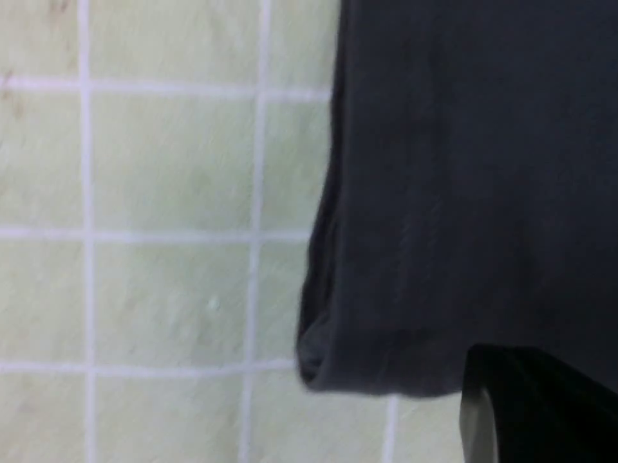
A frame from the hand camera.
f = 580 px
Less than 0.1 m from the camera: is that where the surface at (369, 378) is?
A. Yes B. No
B

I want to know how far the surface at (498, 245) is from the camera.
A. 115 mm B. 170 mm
B

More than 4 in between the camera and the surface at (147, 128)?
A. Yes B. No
A

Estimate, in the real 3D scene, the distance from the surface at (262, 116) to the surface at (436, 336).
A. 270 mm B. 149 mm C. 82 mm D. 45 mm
C

